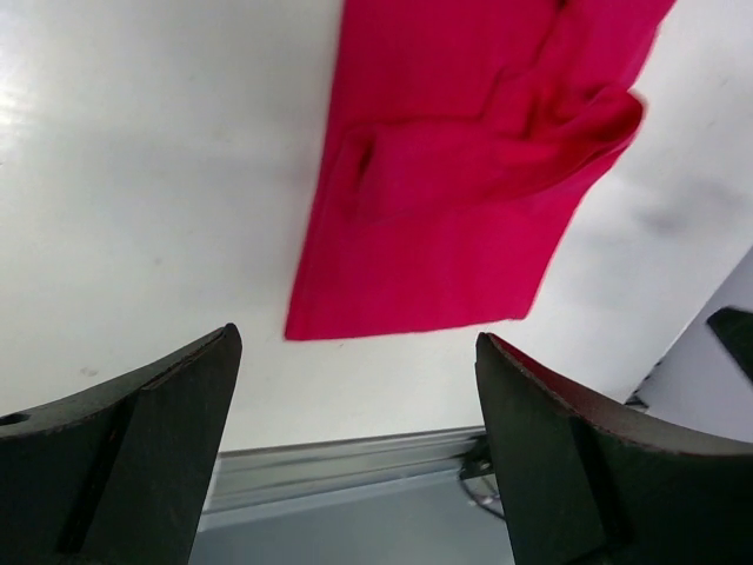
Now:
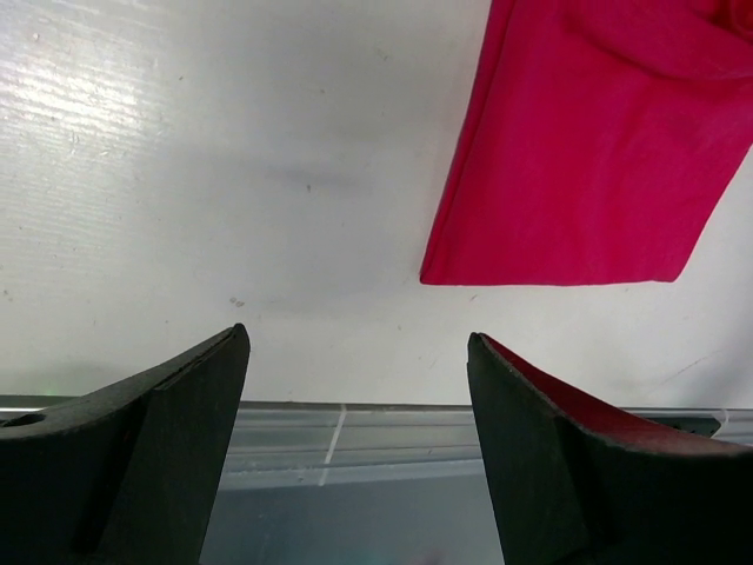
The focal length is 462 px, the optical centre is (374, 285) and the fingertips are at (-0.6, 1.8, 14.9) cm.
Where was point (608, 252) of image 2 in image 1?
[465, 301]
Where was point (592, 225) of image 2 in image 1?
[445, 279]
